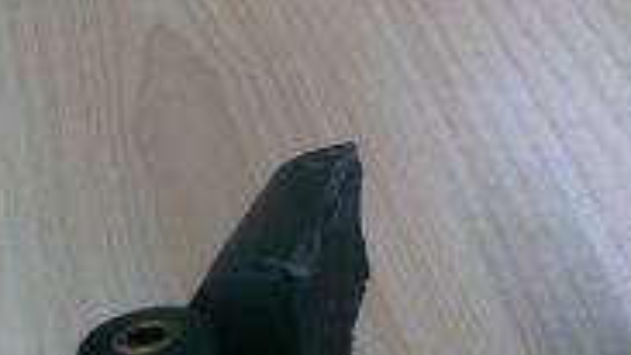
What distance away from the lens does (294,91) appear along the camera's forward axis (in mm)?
181

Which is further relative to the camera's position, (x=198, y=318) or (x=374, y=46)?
(x=374, y=46)

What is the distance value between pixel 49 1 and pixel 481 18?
0.380 feet

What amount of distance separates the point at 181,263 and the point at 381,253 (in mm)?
43

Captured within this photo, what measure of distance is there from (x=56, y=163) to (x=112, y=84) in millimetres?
23

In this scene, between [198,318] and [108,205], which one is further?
[108,205]

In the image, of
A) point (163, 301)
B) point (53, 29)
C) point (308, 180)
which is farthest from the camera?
point (53, 29)

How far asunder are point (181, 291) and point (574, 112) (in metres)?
0.092

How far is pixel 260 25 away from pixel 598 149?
8.9 cm

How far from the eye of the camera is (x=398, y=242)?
0.157 m

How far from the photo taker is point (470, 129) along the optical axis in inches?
6.45

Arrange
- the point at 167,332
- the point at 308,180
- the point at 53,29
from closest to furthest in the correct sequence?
1. the point at 167,332
2. the point at 308,180
3. the point at 53,29

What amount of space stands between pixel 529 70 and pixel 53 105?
4.57 inches

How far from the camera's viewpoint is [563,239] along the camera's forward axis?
5.77 inches

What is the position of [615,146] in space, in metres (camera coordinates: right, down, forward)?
(0.064, -0.007, 0.152)

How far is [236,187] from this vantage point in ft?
0.571

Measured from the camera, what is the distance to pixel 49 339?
0.561 feet

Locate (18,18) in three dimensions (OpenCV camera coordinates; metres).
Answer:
(-0.076, -0.042, 0.216)

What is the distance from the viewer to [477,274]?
0.489 feet

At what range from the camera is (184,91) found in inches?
7.50

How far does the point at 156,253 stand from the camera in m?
0.173

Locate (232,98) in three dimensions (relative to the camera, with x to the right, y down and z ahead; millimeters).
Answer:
(-18, -19, 185)
